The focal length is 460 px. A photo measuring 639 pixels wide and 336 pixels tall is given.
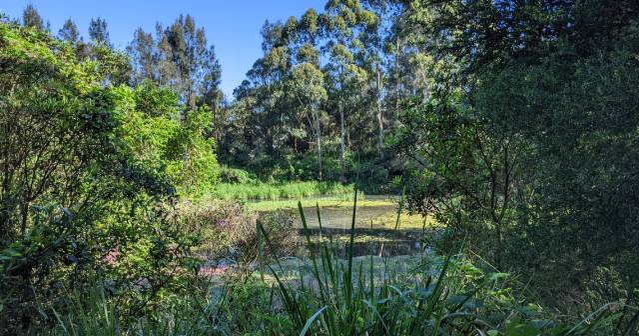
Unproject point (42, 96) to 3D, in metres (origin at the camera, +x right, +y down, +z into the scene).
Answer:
(-2.38, -0.61, 3.96)

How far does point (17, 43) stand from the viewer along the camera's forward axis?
4.07 meters

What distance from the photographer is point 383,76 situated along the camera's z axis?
113ft

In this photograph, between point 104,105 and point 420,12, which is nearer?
point 104,105

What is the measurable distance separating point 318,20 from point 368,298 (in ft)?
106

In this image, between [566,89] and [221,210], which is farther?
[221,210]

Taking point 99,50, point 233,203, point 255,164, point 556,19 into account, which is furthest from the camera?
point 255,164

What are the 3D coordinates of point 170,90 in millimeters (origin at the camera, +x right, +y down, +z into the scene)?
(-2851, -1478, 8828)

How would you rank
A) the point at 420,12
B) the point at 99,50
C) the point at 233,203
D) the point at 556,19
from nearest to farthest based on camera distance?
the point at 556,19, the point at 99,50, the point at 233,203, the point at 420,12

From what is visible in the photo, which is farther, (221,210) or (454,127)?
(221,210)

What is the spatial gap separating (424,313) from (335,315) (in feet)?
0.89

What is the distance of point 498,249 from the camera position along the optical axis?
15.1 feet

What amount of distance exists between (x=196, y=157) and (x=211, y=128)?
3.47ft

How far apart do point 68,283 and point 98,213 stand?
806mm

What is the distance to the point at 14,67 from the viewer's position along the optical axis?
4078 millimetres

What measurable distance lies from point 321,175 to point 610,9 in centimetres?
2599

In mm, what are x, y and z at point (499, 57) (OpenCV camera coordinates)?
(2468, -1511, 6328)

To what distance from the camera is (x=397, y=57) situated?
3381 cm

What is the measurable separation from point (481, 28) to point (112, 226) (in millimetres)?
5153

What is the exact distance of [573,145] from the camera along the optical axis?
14.6 feet

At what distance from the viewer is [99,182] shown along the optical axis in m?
4.14

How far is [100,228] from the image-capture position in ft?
13.7

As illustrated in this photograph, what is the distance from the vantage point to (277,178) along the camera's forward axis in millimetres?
33156
